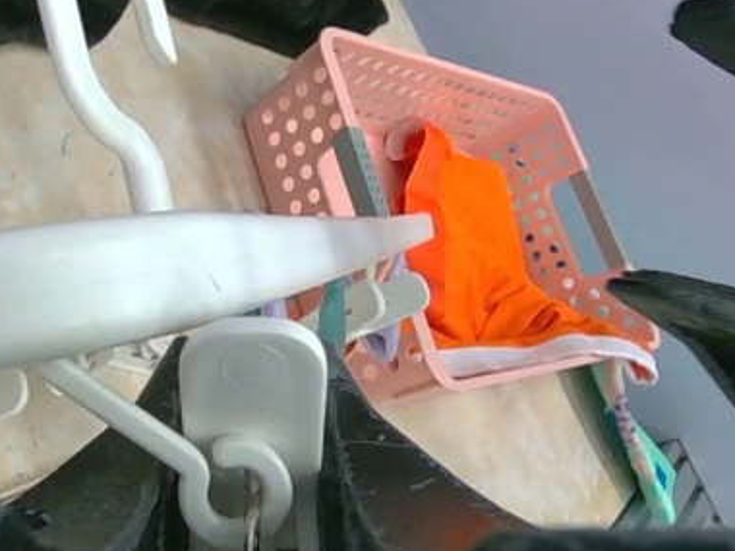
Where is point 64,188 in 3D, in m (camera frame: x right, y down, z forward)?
(-0.145, -0.042, 0.384)

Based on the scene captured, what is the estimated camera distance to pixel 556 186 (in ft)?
2.210

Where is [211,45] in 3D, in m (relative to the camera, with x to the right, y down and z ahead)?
(-0.099, -0.145, 0.514)

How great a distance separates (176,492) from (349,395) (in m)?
0.029

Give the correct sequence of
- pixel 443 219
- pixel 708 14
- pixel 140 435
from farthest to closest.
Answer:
1. pixel 443 219
2. pixel 708 14
3. pixel 140 435

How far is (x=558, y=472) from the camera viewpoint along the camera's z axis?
2.048 feet

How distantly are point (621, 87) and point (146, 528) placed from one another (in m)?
0.736

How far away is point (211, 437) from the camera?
93 millimetres

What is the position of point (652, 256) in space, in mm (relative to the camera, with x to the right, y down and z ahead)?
(246, -18, 768)

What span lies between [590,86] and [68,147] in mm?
508

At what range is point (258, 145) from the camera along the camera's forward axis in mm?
498

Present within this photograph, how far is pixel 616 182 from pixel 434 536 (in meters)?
0.738

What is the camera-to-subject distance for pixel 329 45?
45.6 centimetres

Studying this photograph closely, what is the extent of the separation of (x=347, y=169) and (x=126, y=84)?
130 mm

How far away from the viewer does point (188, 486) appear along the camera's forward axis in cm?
8.9

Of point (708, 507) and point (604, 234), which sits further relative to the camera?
point (708, 507)

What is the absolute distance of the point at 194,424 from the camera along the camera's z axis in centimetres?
9.2

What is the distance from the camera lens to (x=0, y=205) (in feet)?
1.162

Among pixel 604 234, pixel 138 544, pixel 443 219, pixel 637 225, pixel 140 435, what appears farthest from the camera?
pixel 637 225

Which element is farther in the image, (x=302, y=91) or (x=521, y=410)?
(x=521, y=410)

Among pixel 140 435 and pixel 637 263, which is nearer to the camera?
pixel 140 435

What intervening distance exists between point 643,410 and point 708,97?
28.4cm

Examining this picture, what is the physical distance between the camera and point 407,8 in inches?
32.60
